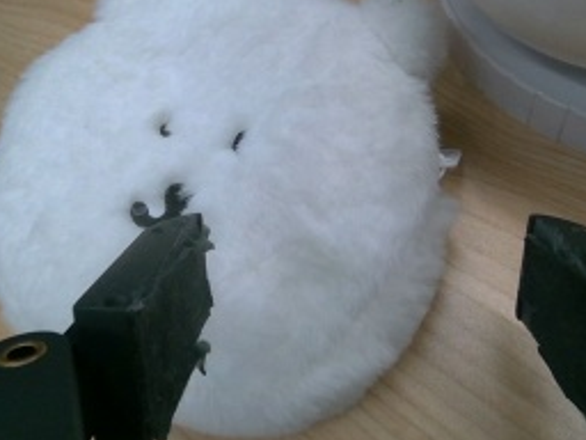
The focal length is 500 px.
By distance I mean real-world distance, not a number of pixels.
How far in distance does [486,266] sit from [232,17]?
0.103m

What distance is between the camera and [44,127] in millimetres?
153

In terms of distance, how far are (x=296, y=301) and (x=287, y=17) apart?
80 mm

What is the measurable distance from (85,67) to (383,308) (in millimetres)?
116

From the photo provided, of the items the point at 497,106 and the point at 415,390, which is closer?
the point at 415,390

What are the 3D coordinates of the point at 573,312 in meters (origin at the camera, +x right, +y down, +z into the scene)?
(0.046, 0.015, 0.078)

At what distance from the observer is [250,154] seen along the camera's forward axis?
0.434 feet

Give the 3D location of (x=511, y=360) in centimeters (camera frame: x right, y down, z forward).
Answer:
(5.5, 3.6, 12.2)

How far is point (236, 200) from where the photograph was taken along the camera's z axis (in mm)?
130

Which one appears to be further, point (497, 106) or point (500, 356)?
point (497, 106)

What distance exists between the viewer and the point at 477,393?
122mm

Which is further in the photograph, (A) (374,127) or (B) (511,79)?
(B) (511,79)

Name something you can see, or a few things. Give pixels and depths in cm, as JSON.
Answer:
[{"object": "cushion", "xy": [218, 175], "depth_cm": 13.5}]

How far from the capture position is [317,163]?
0.400 ft

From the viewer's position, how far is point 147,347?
6.9cm

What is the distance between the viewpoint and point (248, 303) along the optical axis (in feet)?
0.393

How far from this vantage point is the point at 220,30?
0.149 meters

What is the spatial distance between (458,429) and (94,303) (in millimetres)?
94
